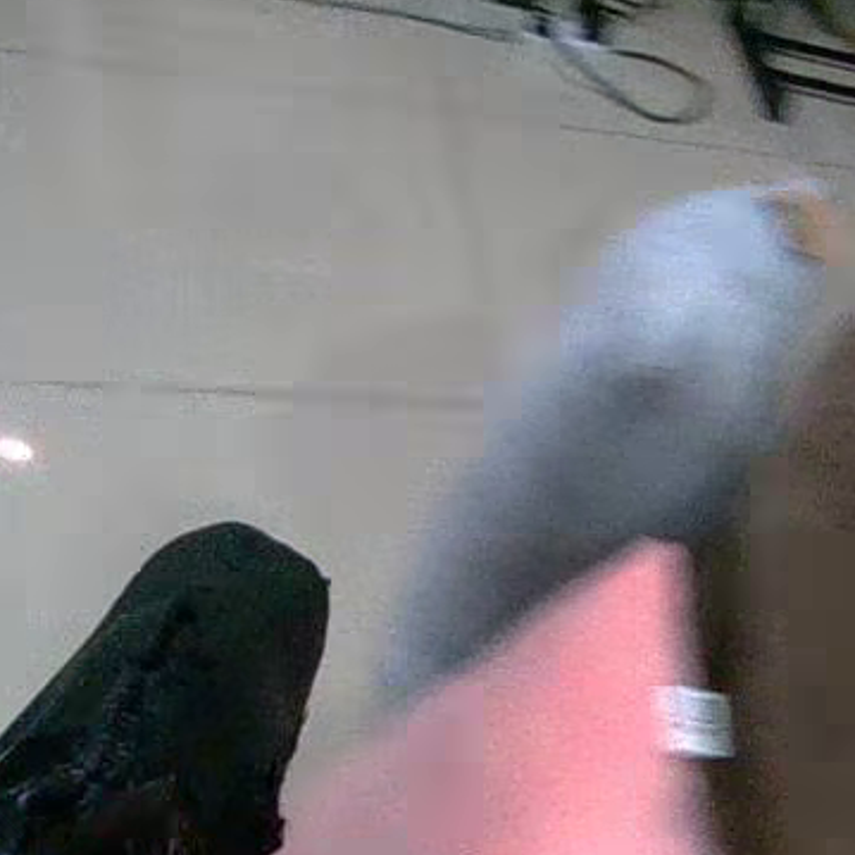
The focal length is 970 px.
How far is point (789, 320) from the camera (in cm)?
52.4
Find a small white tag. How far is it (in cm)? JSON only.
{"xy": [696, 722], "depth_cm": 36.7}
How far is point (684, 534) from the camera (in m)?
0.473
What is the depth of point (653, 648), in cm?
38.9
